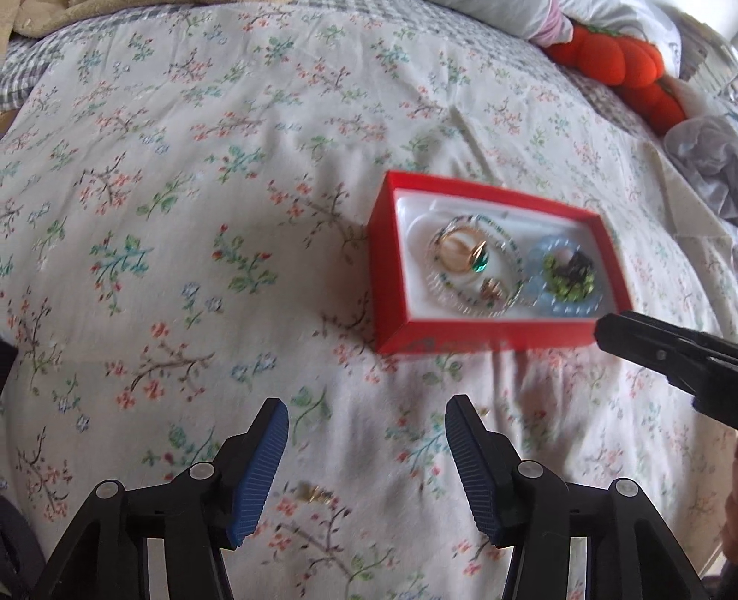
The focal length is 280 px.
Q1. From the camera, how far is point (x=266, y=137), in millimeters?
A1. 232 mm

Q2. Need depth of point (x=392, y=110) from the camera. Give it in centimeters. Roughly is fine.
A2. 31 cm

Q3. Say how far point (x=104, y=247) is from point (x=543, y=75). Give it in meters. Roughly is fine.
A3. 0.61 m

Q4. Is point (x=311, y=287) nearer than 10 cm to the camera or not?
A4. no

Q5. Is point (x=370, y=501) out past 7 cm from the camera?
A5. yes

